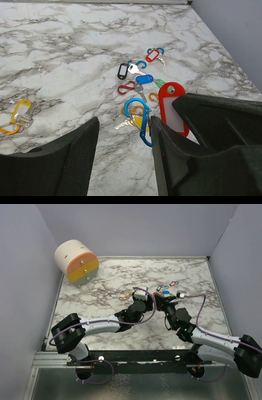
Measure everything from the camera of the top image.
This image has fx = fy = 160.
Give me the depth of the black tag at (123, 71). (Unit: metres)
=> ~0.395 metres
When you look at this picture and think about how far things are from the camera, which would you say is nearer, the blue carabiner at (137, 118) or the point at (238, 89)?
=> the blue carabiner at (137, 118)
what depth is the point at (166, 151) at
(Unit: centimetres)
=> ~8.8 centimetres
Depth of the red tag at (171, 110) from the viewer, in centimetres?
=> ~12.9 centimetres
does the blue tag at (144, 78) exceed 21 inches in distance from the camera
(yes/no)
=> no
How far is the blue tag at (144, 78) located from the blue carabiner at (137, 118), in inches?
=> ~4.3 inches
